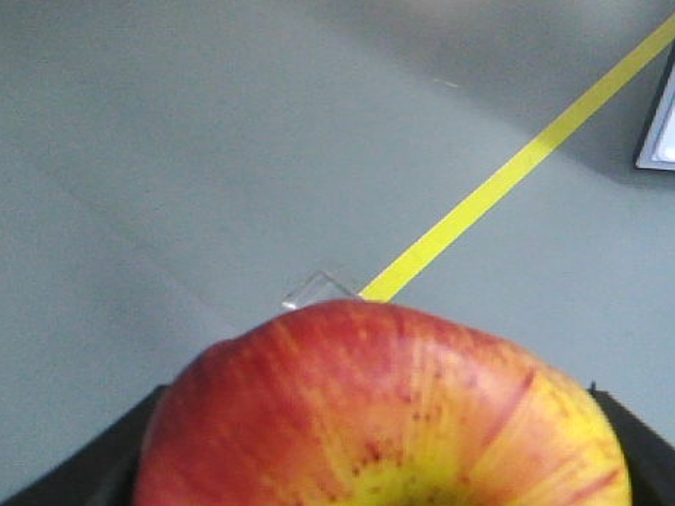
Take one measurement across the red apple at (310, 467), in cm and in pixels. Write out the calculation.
Real size ~ 6.2 cm
Edge pixels: (139, 467), (624, 467)
Size in the image = 624 - 139 = 485 px
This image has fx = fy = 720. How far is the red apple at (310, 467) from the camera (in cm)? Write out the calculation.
Distance = focal length * real size / size in the image = 720 * 6.2 / 485 = 9.2 cm
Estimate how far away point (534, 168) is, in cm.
160.3
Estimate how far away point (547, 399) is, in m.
0.10
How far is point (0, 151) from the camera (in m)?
1.66
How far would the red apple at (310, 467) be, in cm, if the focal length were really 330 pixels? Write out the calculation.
Distance = focal length * real size / size in the image = 330 * 6.2 / 485 = 4.2 cm
